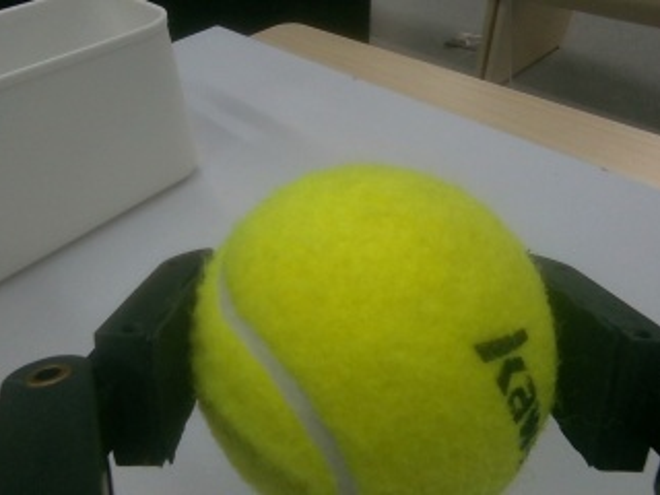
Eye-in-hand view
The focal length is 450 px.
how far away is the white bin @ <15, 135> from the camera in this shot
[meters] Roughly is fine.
0.20 m

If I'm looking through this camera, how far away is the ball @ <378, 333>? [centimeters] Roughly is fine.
5 cm

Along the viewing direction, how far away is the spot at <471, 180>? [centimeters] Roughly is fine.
27 cm

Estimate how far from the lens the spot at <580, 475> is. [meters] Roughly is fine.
0.16 m

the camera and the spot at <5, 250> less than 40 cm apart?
Yes

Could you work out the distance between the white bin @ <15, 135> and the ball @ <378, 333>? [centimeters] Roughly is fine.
21 cm

